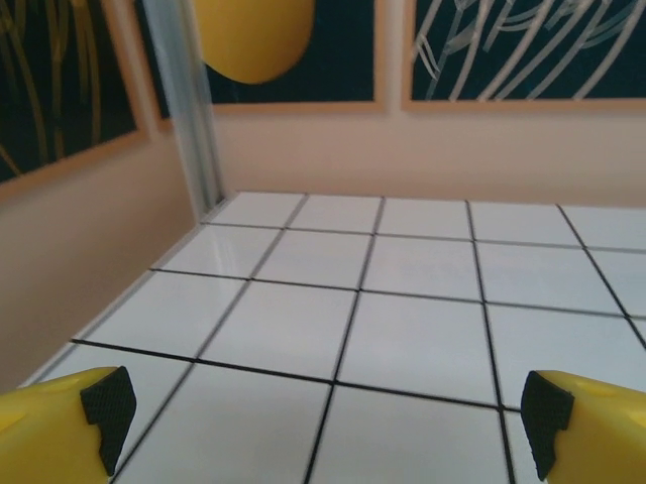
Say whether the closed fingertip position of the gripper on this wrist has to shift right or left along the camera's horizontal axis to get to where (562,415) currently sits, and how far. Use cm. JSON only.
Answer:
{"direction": "right", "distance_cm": 4.7}

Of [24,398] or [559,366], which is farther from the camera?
[559,366]

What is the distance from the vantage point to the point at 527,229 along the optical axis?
412 mm

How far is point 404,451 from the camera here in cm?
21.2

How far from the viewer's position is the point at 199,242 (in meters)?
0.431

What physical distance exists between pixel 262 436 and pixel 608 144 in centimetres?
46.6

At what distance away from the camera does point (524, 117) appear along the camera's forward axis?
446 mm

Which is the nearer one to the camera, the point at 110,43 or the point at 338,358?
the point at 338,358

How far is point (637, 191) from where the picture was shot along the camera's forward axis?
0.451 m

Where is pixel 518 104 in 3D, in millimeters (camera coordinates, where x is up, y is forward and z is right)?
(156, 442, 220)

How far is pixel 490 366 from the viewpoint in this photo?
258 mm

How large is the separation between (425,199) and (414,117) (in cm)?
10.4

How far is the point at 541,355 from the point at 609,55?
33.4cm

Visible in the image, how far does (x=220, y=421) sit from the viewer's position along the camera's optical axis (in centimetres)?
23.4

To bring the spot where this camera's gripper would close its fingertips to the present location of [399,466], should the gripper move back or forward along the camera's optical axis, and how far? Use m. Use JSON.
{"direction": "forward", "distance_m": 0.111}

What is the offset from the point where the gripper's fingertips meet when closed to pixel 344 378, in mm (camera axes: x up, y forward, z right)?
(-53, 163, 14)

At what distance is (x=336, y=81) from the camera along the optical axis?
0.476 meters

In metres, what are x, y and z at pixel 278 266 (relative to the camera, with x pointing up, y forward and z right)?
(-0.021, 0.379, -0.041)

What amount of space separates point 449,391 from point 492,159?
326mm

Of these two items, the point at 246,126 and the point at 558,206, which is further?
the point at 246,126

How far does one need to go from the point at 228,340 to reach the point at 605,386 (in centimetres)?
25.3

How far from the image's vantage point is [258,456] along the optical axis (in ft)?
0.703

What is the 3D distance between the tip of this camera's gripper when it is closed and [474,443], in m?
0.162

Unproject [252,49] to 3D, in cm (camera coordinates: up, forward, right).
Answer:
(23.6, 48.1, -8.3)

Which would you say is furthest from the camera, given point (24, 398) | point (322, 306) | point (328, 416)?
point (322, 306)

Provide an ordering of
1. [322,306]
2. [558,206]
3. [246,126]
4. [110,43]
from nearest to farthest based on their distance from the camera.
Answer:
[322,306] → [110,43] → [558,206] → [246,126]

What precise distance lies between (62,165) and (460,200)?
1.429 ft
